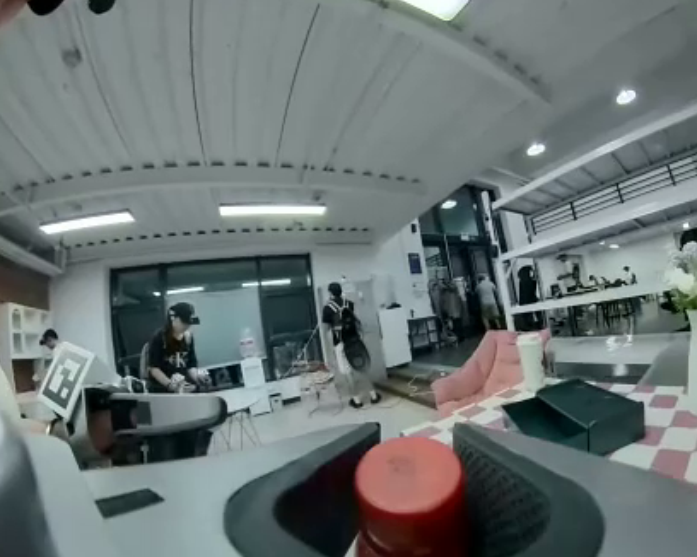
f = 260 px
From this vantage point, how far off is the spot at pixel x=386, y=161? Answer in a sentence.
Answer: In this image, the depth of the spot at pixel x=386, y=161 is roughly 2.96 meters.
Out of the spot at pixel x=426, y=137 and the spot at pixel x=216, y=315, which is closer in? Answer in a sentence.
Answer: Of the spot at pixel x=426, y=137 and the spot at pixel x=216, y=315, the shallower in depth is the spot at pixel x=426, y=137.
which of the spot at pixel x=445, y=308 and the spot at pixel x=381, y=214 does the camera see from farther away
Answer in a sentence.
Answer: When the spot at pixel x=445, y=308 and the spot at pixel x=381, y=214 are compared by camera distance, the farther is the spot at pixel x=445, y=308.
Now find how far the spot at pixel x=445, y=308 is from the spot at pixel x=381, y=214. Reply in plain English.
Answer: Straight-line distance, the spot at pixel x=381, y=214 to the spot at pixel x=445, y=308: 2.52 meters.
